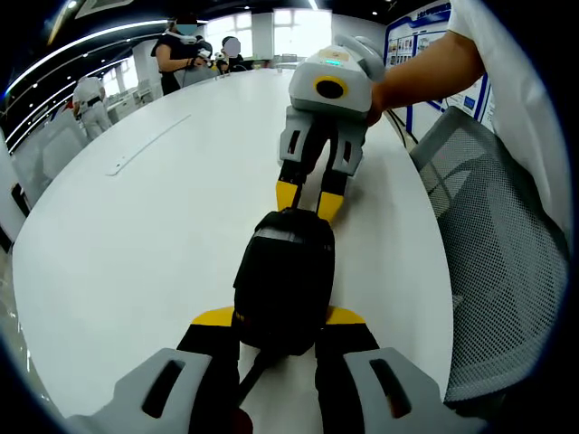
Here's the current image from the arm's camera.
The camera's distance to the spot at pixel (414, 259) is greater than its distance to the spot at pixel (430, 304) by 0.035 m.
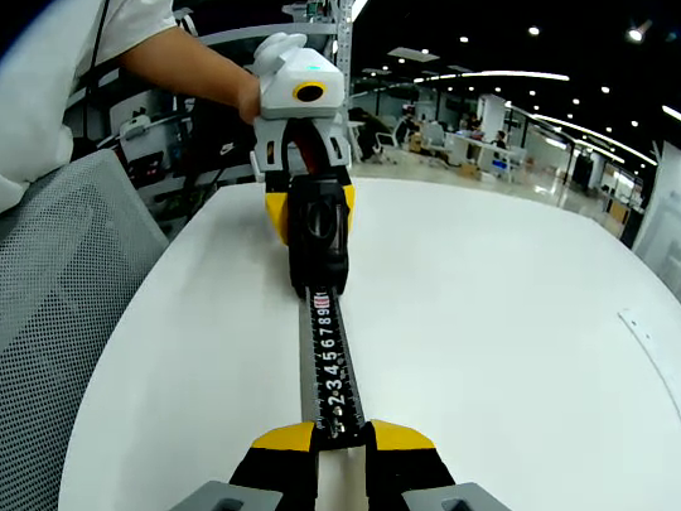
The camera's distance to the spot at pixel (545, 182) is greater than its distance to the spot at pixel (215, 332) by 3.683 m.
